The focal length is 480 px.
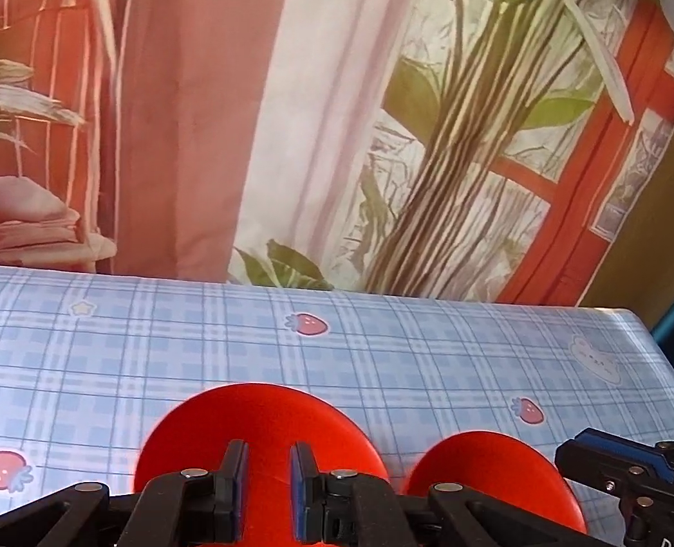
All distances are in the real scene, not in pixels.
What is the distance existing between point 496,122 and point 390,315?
0.592ft

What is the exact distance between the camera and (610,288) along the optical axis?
0.498 meters

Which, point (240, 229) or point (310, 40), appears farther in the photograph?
point (240, 229)

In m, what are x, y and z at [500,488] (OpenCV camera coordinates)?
(0.086, 0.104, 0.218)

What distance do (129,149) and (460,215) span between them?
0.945 ft

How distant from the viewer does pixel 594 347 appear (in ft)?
1.384

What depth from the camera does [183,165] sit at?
36.8 cm

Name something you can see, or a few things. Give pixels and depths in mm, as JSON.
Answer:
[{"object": "printed plant curtain", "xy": [468, 128], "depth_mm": 370}, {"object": "blue checked tablecloth", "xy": [17, 367], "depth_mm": 230}]

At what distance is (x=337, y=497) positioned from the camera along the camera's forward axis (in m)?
0.100

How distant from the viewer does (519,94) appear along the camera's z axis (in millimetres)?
349

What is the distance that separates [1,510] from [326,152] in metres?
0.329

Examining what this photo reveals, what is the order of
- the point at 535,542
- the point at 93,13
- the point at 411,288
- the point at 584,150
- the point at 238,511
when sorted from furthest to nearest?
1. the point at 411,288
2. the point at 584,150
3. the point at 93,13
4. the point at 238,511
5. the point at 535,542

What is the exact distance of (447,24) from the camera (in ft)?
1.036

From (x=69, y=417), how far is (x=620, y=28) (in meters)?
0.485

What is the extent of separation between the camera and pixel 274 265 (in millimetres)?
443

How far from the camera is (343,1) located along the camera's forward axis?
295mm

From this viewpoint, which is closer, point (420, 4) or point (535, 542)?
point (535, 542)

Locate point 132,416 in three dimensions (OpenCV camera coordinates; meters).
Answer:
(-0.109, 0.076, 0.235)
